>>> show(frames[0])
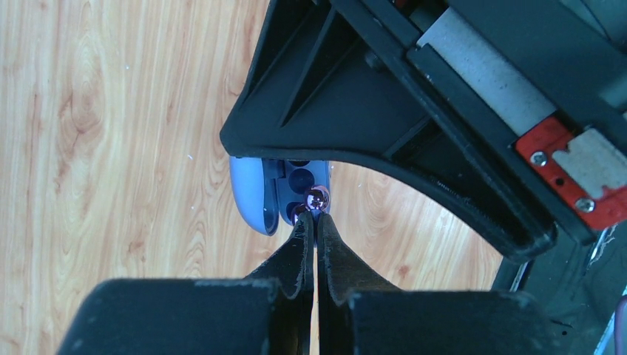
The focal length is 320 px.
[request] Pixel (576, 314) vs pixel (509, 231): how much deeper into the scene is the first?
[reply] 34.2 cm
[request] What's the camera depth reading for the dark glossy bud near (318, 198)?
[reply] 15.0 cm
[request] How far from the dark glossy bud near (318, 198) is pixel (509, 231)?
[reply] 9.3 cm
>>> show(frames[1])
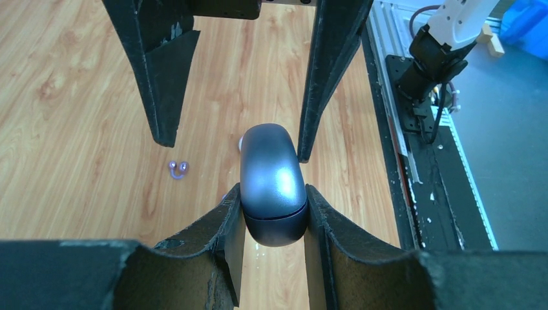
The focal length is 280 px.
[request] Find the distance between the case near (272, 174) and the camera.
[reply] 11.2 cm
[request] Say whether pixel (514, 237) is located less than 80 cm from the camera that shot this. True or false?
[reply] true
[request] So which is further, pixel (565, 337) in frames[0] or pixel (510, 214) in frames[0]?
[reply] pixel (565, 337) in frames[0]
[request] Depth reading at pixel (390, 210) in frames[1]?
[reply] 43.7 cm
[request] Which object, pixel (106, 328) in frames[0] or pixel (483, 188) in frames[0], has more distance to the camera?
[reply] pixel (483, 188) in frames[0]
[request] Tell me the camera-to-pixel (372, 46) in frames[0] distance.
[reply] 7.8 cm
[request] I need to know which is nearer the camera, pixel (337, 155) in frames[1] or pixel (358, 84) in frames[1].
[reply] pixel (337, 155) in frames[1]
